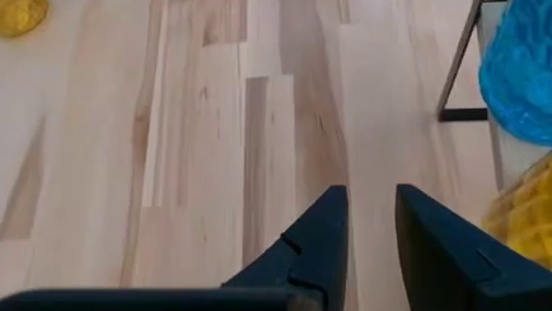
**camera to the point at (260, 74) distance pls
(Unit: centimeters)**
38.2 cm

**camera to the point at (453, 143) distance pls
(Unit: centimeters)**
32.2 cm

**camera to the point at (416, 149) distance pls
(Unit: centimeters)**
32.8 cm

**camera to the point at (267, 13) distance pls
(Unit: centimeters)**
40.1 cm

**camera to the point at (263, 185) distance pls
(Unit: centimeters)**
34.9 cm

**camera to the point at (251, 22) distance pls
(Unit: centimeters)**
40.2 cm

